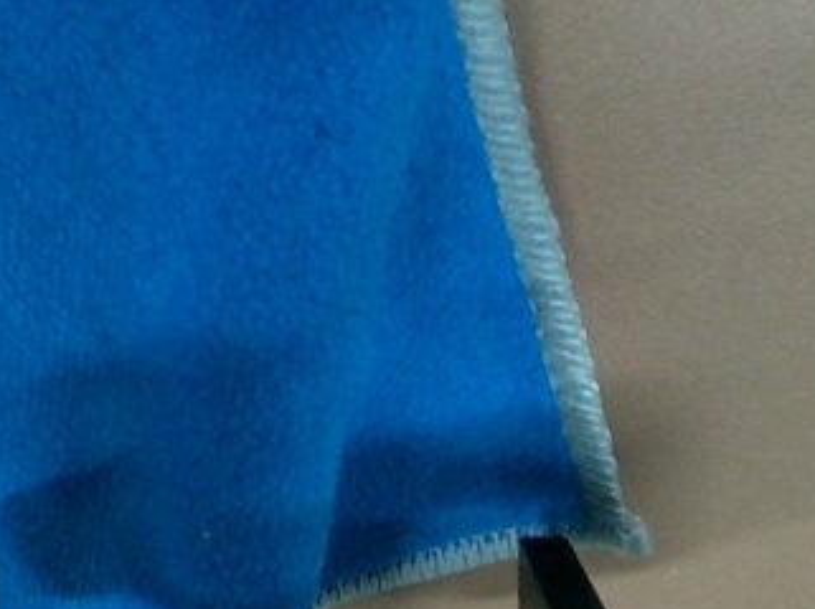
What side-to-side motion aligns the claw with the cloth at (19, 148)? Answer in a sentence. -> The lateral move that lines the hand up with the cloth at (19, 148) is 2.8 cm left.
